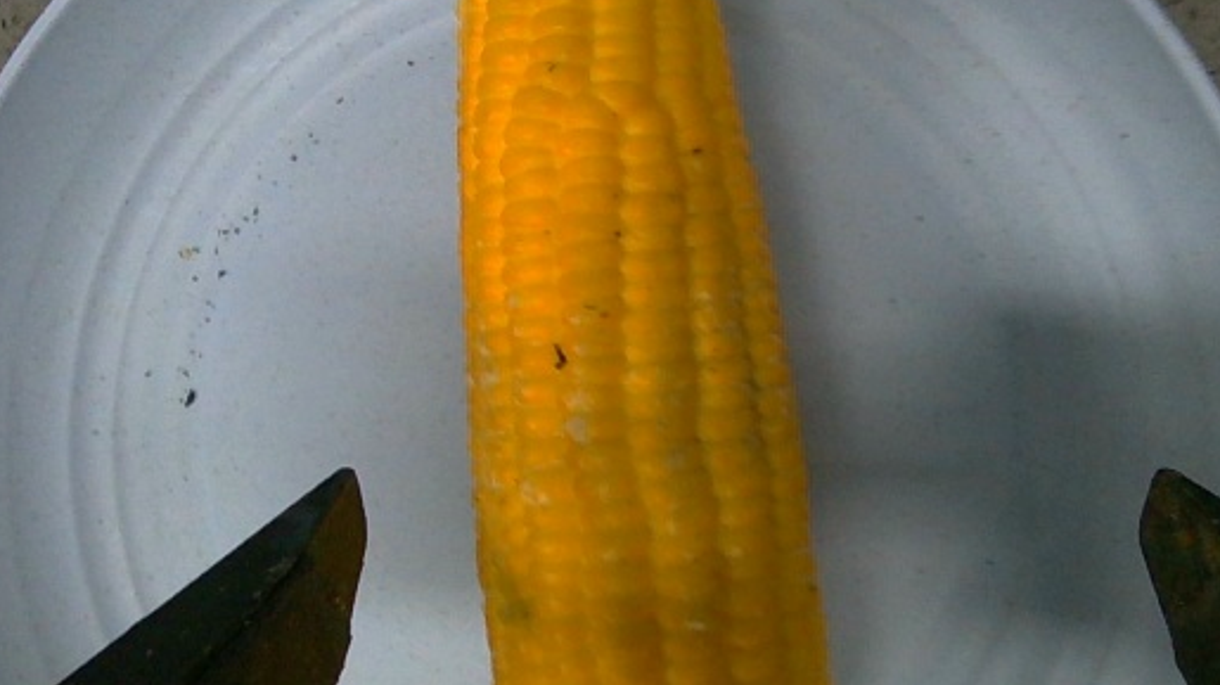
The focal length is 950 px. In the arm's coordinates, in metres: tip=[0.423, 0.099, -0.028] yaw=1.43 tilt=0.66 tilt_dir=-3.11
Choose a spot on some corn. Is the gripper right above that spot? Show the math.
Corn: at (621, 368)
Spot straight below the gripper: (738, 477)
Offset right in the image ≈ -0.015 m
Offset up in the image ≈ 0.013 m
Image right, in the arm's axes = (cos(yaw), sin(yaw)) = (cos(1.43), sin(1.43)) = (0.140, 0.990)
Image up, in the arm's axes = (-sin(yaw), cos(yaw)) = (-0.990, 0.140)
Move = offset right * image right + offset up * image up = -0.015 * (0.140, 0.990) + 0.013 * (-0.990, 0.140) = (-0.015, -0.013) m
New position = tip + move = (0.423, 0.099) + (-0.015, -0.013) = (0.408, 0.086) m
Length of the move = sqrt((-0.015)^2 + (-0.013)^2) = 0.01985 m
Lined up (within 0.02 m)? 0.01985 < 0.02, so yes
